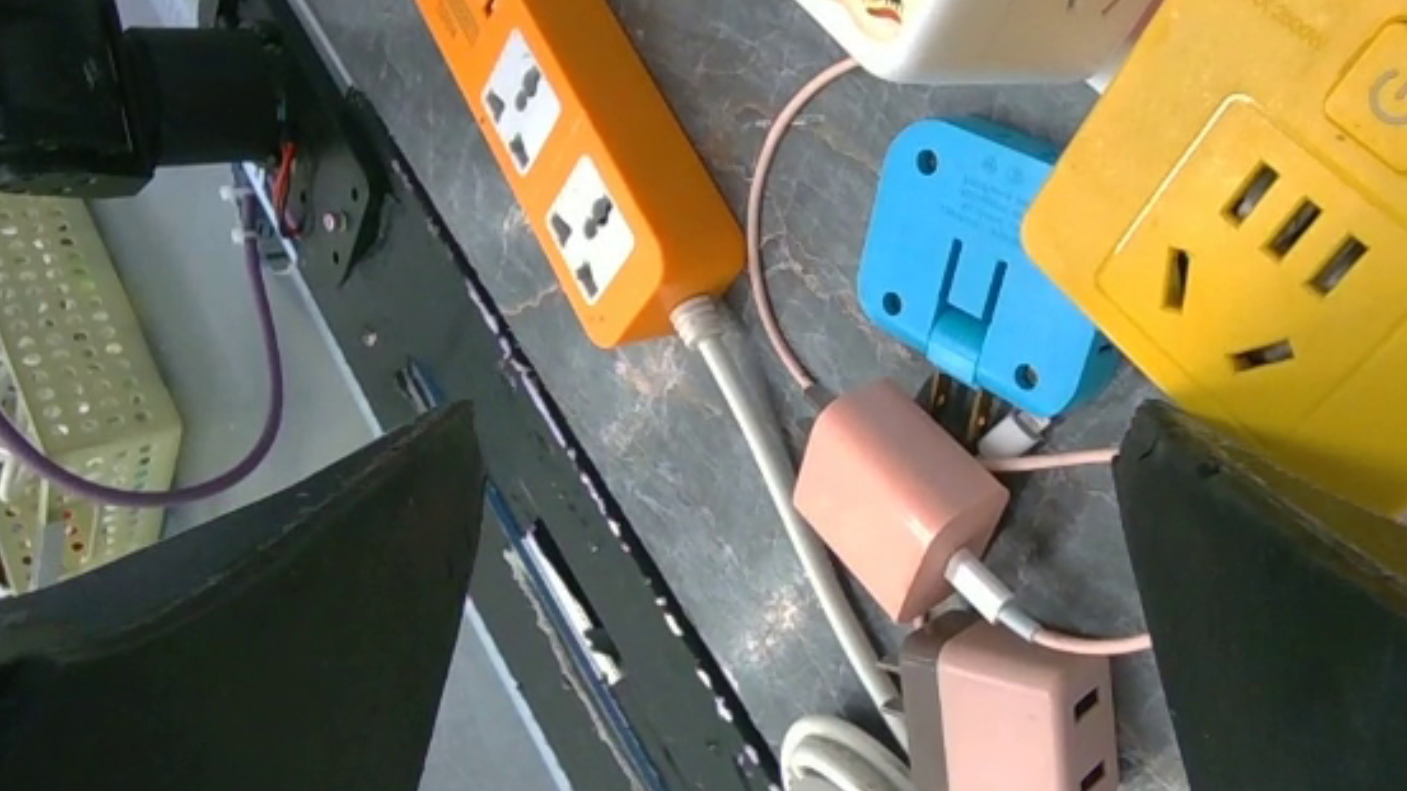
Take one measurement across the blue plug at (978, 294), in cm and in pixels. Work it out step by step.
Real size ≈ 6.7 cm
Edges: (925, 120), (1011, 402)
Apparent size = √((1011 - 925)² + (402 - 120)²) = 295 px
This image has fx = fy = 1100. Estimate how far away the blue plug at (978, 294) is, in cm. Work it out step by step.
Distance from the camera = focal length × real size / apparent size = 1100 × 6.7 / 295 = 25.0 cm
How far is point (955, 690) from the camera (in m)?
0.254
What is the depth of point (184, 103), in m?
0.473
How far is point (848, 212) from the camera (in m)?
0.292
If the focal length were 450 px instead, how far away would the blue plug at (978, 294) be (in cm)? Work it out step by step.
Distance from the camera = focal length × real size / apparent size = 450 × 6.7 / 295 = 10.2 cm
